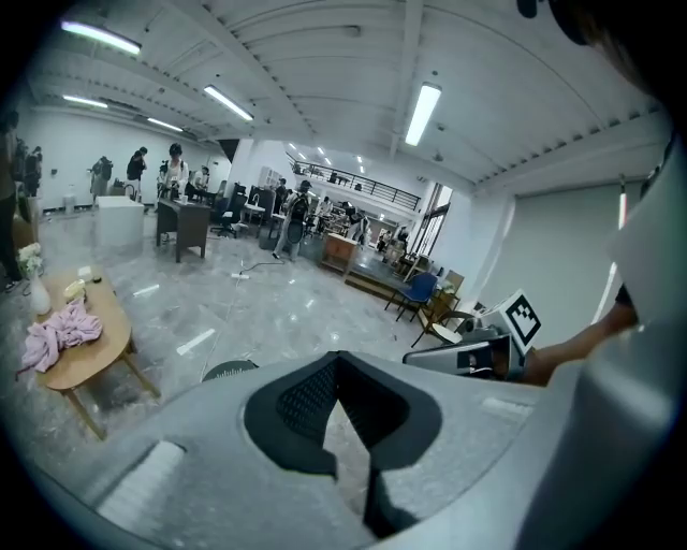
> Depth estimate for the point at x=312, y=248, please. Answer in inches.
Depth: 158.5 in.
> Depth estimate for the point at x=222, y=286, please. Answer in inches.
Depth: 64.6 in.
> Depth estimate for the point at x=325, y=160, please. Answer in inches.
Depth: 177.8 in.
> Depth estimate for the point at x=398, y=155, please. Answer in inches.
Depth: 111.4 in.
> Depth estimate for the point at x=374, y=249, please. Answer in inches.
Depth: 199.8 in.
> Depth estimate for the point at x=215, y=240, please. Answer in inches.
Depth: 111.1 in.
